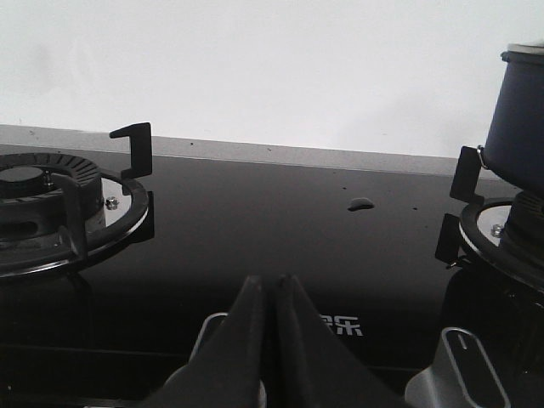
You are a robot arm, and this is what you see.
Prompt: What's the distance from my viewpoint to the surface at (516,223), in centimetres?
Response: 32.5

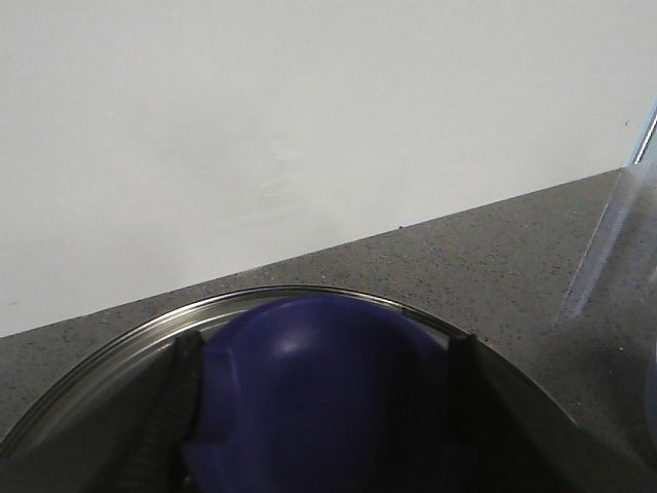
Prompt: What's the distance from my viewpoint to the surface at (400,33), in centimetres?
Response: 38.5

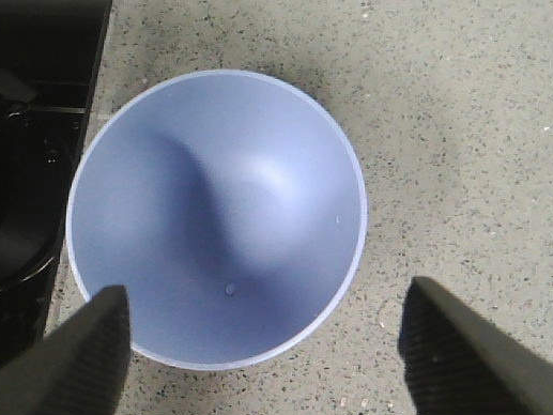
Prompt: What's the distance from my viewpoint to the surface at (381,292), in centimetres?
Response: 31.2

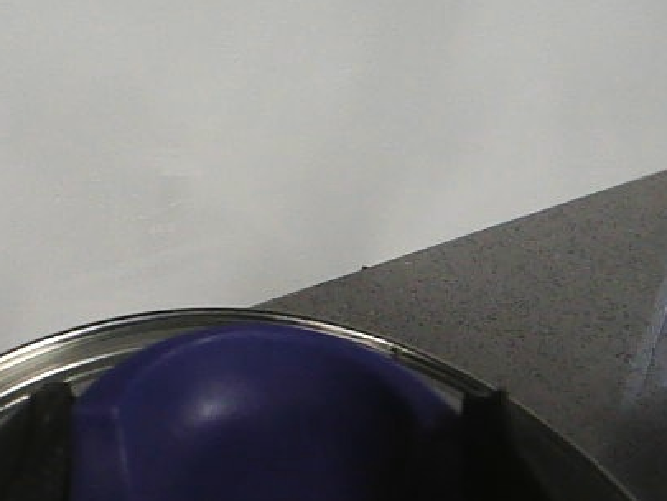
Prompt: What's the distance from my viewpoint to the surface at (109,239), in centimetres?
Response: 40.7

